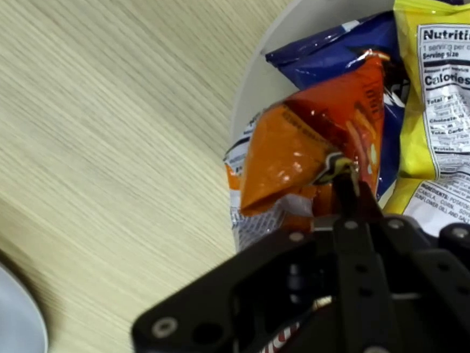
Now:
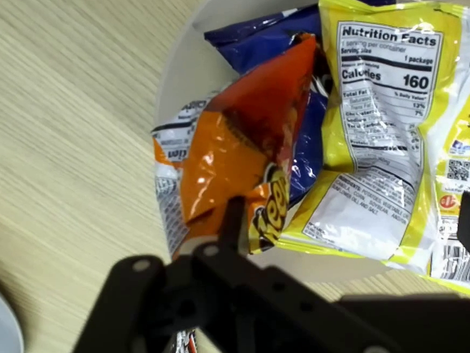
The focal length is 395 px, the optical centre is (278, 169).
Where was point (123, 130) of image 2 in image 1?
[161, 133]
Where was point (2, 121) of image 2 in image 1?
[41, 119]
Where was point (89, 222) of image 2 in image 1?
[120, 224]
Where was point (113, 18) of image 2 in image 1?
[160, 19]
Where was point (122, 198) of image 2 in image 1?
[155, 201]
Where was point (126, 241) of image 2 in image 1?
[155, 243]
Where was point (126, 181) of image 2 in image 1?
[160, 184]
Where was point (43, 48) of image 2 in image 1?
[87, 48]
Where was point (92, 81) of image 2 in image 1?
[134, 82]
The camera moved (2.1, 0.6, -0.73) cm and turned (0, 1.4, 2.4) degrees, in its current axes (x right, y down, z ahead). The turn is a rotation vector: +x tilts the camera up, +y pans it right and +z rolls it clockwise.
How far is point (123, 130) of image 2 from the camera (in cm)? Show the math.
Same point in image 1: (161, 133)
Lens distortion: small
With the camera's turn undone = (161, 133) rotated by (0, -1.4, -2.4) degrees = (149, 138)
Parallax in x = 149 - 123 = 26 px
Pixels from centre = 149 - 278 = -129 px
Depth = (focal length * move right - pixels from centre * move ahead) / parallax = (395 * 2.1 - (-129) * (-0.73)) / 26 = (829.5 - 94.17) / 26 = 735.33 / 26 = 28.3 cm
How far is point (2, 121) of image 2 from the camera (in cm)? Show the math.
Same point in image 1: (41, 119)
Lens distortion: small
With the camera's turn undone = (41, 119) rotated by (0, -1.4, -2.4) degrees = (26, 129)
Parallax in x = 26 - 2 = 24 px
Pixels from centre = 26 - 278 = -252 px
Depth = (focal length * move right - pixels from centre * move ahead) / parallax = (395 * 2.1 - (-252) * (-0.73)) / 24 = (829.5 - 183.96) / 24 = 645.54 / 24 = 26.9 cm
